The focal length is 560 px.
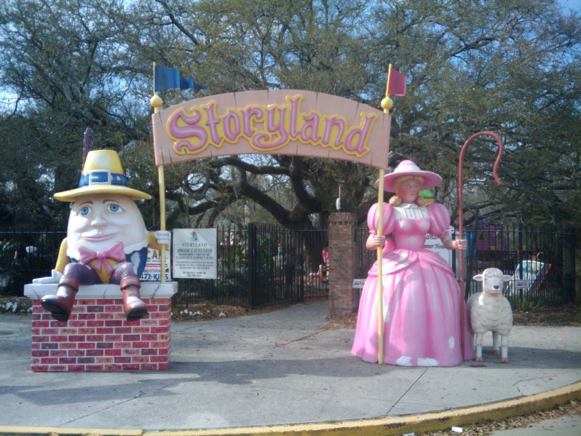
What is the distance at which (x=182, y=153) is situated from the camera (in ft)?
24.5

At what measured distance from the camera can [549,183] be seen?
14.2m

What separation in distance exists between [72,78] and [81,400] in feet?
39.1

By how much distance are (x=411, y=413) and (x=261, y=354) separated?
3.31m

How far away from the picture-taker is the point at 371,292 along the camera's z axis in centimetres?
786

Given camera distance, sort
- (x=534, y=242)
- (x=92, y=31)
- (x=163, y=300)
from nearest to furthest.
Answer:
(x=163, y=300)
(x=534, y=242)
(x=92, y=31)

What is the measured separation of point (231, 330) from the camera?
10961mm

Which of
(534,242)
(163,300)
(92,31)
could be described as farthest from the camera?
(92,31)

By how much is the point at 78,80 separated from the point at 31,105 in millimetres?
2153

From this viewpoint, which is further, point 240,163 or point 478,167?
point 240,163

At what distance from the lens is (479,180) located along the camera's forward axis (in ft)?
48.5

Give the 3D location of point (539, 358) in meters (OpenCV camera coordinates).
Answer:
(3.66, 2.06, 8.23)

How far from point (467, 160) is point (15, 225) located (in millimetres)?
14659

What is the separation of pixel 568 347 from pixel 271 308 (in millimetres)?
6991

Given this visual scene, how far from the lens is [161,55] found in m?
15.4

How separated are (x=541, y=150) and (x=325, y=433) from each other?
1055 cm

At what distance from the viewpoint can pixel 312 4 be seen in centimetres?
1612

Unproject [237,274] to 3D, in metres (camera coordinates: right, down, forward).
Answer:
(-1.32, 1.42, 14.02)

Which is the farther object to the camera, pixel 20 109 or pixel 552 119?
pixel 20 109

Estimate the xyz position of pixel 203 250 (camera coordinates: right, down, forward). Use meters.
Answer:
(-1.98, 0.75, 12.77)

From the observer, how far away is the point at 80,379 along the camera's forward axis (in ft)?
22.4

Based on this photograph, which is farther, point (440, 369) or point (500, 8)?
point (500, 8)

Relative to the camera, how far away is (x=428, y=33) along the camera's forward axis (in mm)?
14594
